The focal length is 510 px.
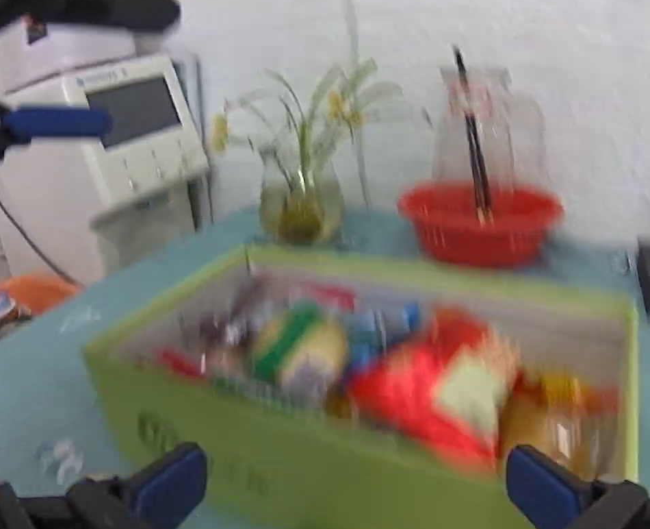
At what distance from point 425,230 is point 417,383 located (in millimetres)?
326

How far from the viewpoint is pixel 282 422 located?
203 millimetres

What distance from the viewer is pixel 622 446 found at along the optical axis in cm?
17.2

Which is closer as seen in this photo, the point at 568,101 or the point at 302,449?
the point at 302,449

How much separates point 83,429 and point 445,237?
15.40 inches

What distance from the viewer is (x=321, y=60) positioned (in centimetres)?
69.7

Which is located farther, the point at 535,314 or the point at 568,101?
the point at 568,101

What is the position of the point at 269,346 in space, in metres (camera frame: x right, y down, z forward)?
(-0.029, 0.042, 0.259)

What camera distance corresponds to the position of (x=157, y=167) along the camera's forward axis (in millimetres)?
753

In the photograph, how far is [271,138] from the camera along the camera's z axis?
0.789 m

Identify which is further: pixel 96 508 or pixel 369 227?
pixel 369 227

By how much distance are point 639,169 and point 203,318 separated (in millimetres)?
527

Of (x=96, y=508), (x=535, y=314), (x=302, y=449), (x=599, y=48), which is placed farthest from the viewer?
(x=599, y=48)

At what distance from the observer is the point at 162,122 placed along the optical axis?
772 mm

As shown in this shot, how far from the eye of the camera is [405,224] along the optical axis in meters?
0.678

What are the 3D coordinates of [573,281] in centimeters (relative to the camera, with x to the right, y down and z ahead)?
(26.1, 1.3, 49.1)

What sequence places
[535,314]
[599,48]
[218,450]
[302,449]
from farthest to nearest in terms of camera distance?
[599,48] → [535,314] → [218,450] → [302,449]

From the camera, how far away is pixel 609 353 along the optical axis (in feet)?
0.895

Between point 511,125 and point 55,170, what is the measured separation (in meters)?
0.652

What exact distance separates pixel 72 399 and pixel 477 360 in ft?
1.088

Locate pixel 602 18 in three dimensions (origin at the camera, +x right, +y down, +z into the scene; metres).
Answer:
(0.316, -0.304, 0.487)

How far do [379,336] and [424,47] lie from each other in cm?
47.5

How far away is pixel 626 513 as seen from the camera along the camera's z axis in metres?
0.068
